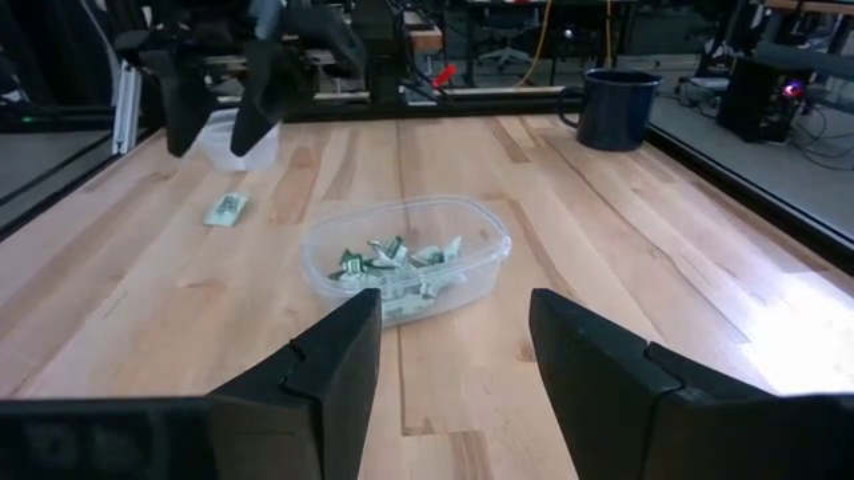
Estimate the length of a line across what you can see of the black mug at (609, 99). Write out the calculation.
Actual size ≈ 11.1 cm
Edges: (609, 70), (609, 150)
Apparent size = 150 − 70 = 80 px
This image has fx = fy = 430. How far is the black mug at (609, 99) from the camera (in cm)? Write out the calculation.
Distance from the camera = focal length × actual size / apparent size = 430 × 11.1 / 80 = 59.7 cm
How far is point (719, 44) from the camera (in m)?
3.454
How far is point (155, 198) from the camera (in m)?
0.468
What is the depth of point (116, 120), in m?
0.600
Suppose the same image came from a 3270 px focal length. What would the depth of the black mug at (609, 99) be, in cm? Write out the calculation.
Distance from the camera = focal length × actual size / apparent size = 3270 × 11.1 / 80 = 453.7 cm
